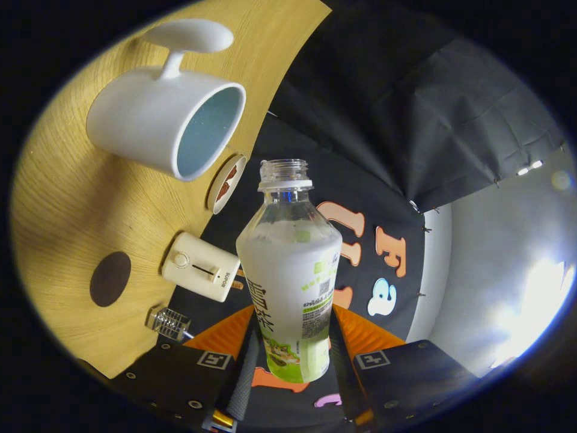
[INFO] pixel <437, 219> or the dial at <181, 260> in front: The dial at <181, 260>
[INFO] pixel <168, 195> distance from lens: 26 cm
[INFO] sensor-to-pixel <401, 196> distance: 116 cm
